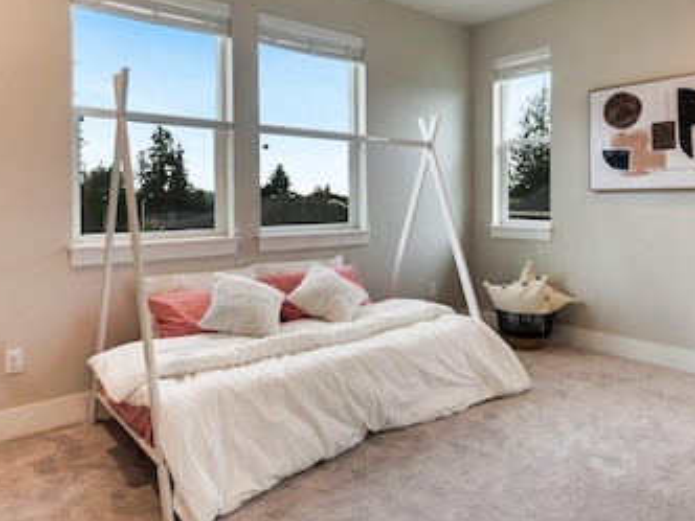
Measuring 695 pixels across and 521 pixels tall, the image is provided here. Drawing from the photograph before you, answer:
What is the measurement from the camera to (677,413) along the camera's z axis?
2.95 meters

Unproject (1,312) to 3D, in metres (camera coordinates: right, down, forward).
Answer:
(-1.66, 0.23, 2.95)

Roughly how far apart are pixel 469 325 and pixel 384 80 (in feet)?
6.67

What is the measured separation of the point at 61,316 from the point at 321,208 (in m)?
1.76

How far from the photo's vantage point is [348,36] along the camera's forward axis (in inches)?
159

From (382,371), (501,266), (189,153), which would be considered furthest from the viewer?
(501,266)

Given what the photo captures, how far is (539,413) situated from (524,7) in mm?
3139

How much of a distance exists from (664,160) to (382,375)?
2397mm

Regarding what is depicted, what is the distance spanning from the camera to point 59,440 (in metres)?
2.98

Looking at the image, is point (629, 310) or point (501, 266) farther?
point (501, 266)

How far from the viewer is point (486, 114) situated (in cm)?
475

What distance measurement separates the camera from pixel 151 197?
3.42 metres

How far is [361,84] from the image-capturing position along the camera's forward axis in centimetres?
415

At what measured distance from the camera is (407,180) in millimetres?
4450

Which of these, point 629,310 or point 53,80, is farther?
point 629,310

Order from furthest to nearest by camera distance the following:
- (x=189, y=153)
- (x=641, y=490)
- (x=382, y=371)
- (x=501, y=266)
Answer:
(x=501, y=266), (x=189, y=153), (x=382, y=371), (x=641, y=490)

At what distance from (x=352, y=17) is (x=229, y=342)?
8.38 ft

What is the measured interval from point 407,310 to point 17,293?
2.05m

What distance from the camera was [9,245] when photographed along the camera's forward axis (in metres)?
2.93

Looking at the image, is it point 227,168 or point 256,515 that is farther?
point 227,168

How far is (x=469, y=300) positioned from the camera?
353 cm

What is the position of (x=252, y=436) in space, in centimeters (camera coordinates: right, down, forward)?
(-37, 71, 245)

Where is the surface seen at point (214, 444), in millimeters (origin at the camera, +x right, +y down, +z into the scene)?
(-499, 700, 2339)
